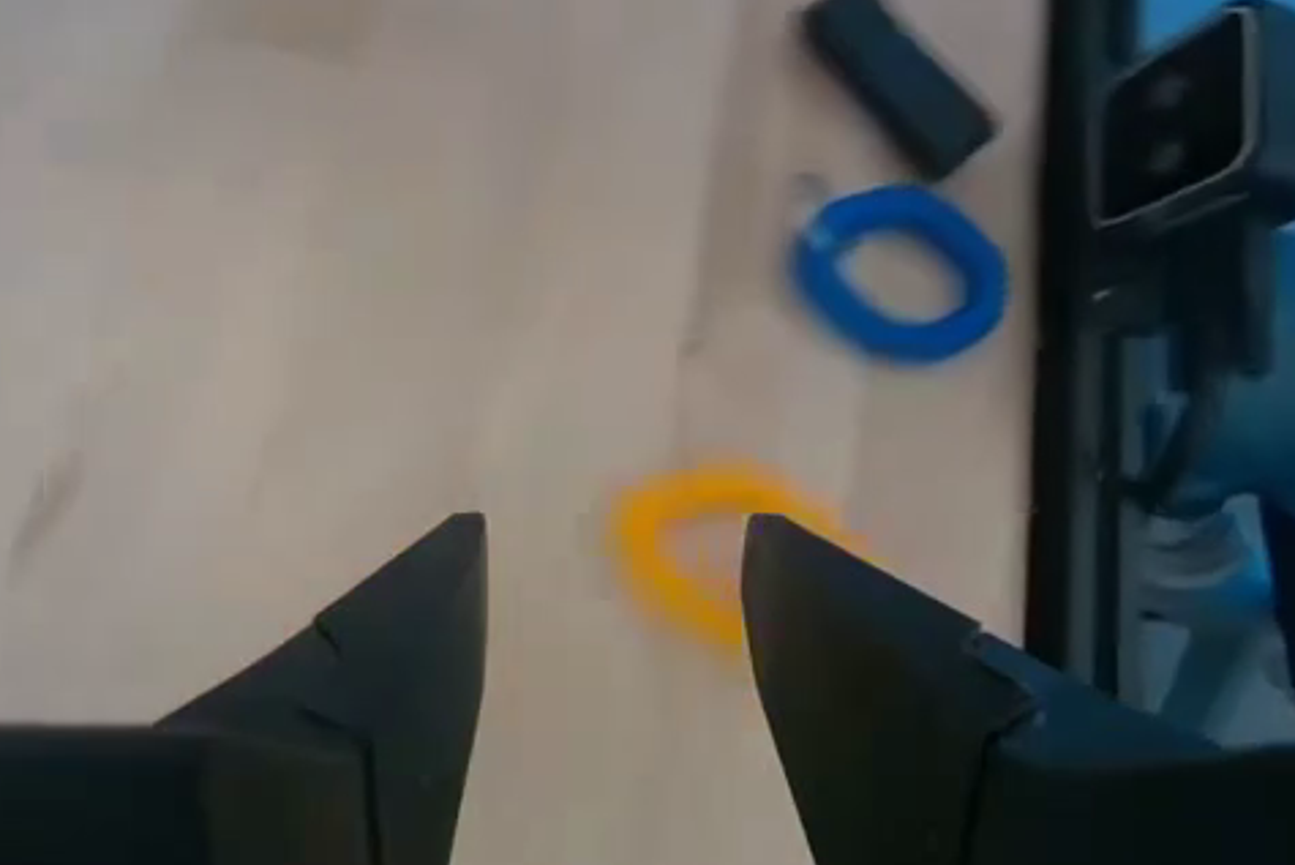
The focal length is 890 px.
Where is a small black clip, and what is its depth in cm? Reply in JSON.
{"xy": [898, 69], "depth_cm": 23.4}
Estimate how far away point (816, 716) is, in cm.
8.4
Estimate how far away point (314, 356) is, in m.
0.211
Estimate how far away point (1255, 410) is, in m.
0.213
